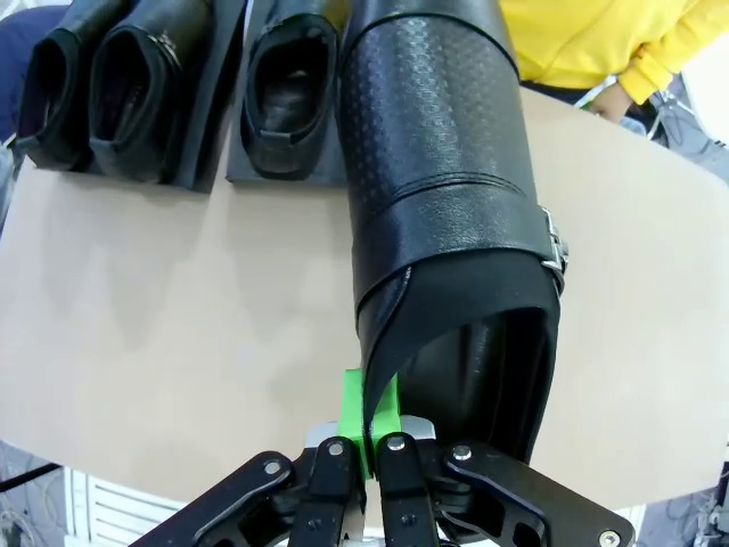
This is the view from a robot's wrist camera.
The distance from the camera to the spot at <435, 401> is 152 millimeters.
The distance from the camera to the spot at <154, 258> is 421 millimeters.
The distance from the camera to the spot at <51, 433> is 368 millimeters.
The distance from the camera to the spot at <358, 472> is 105 millimeters.
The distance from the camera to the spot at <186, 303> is 420 millimeters.
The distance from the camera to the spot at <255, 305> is 432 millimeters.
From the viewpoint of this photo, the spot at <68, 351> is 389 millimeters away.
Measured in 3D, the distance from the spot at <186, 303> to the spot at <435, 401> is 350 millimeters.
